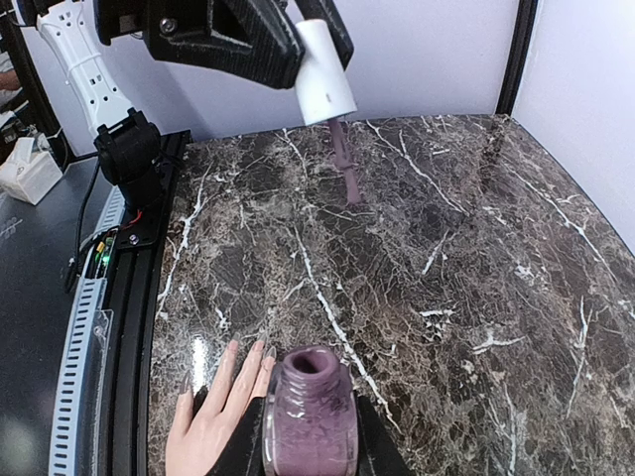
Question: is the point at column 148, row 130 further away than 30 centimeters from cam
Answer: yes

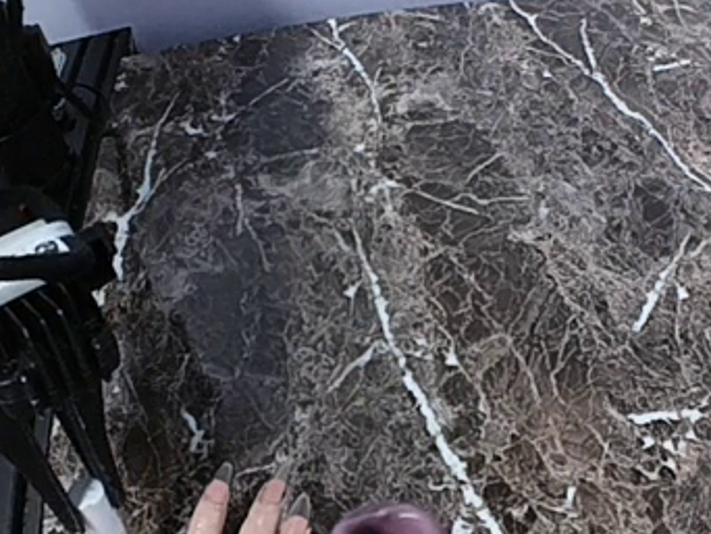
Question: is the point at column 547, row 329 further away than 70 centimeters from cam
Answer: no

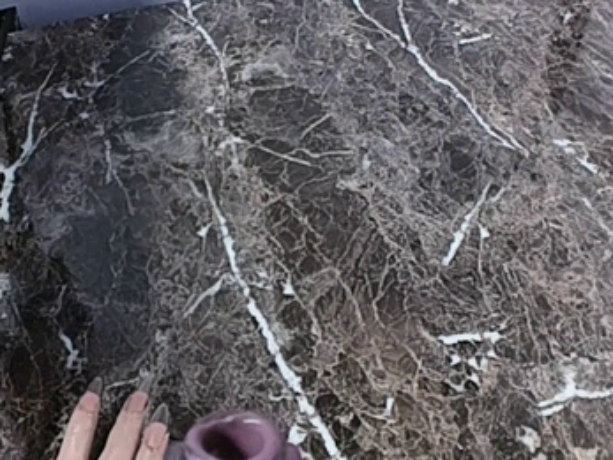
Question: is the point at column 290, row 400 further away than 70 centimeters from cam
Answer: no

